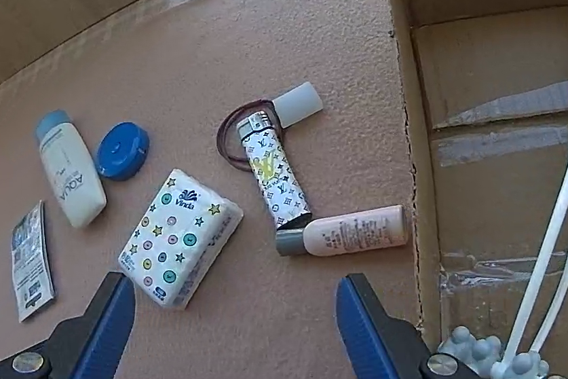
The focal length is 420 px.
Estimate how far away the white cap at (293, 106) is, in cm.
26.8
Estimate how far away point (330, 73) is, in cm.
27.1
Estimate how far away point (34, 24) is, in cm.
48.2
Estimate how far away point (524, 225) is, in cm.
17.0
